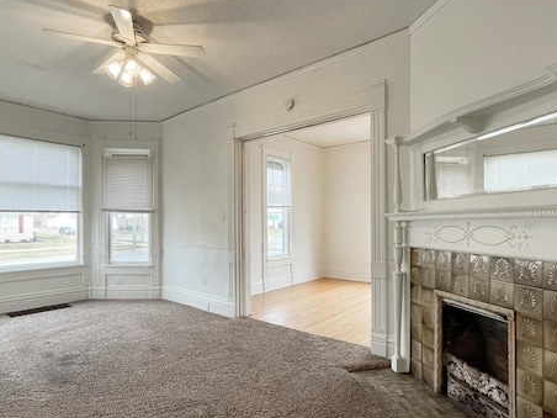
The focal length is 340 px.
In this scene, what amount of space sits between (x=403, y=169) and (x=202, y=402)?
7.96ft

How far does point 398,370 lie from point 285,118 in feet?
9.00

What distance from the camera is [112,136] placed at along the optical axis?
5437mm

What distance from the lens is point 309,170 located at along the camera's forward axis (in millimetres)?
7700

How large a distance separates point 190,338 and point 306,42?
10.3 feet

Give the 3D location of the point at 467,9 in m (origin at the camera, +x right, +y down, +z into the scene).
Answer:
(1.26, -1.34, 2.52)

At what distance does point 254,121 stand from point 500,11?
2610 millimetres

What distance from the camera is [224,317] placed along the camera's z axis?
4.42m

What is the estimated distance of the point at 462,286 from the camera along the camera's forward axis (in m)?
2.42

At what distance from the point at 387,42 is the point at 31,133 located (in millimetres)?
4743

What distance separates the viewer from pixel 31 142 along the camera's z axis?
471 centimetres

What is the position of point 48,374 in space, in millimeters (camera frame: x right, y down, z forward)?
(-1902, 1364, 2619)

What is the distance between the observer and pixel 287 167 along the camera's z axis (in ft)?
23.4

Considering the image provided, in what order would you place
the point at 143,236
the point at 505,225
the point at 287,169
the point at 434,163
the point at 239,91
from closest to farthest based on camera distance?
the point at 505,225, the point at 434,163, the point at 239,91, the point at 143,236, the point at 287,169

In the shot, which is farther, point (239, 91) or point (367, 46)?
point (239, 91)

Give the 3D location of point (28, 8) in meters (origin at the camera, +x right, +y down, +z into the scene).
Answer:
(-1.90, -1.53, 2.51)

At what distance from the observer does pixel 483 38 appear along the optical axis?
240 centimetres

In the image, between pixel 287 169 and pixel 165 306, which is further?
pixel 287 169

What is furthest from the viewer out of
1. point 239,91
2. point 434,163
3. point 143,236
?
point 143,236

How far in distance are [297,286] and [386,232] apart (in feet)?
12.9

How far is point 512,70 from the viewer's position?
86.8 inches

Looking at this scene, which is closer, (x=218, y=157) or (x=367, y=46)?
(x=367, y=46)

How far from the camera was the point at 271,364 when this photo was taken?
2.98m
